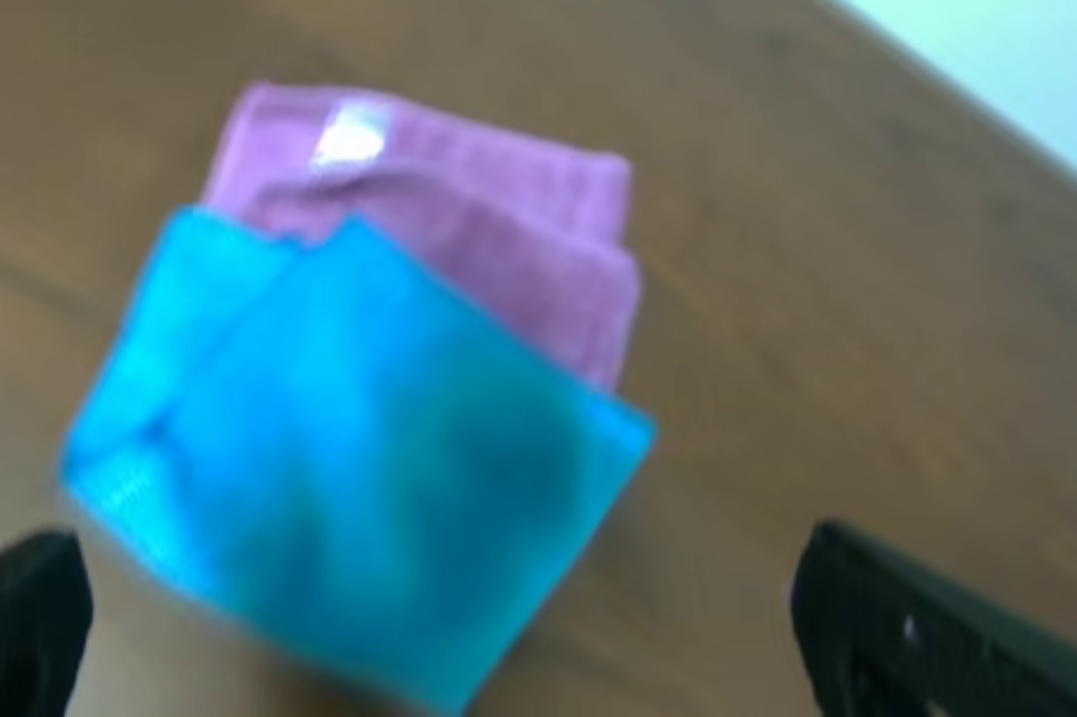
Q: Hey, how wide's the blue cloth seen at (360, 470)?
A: roughly 0.162 m
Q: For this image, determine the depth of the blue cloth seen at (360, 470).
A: Roughly 0.245 m.
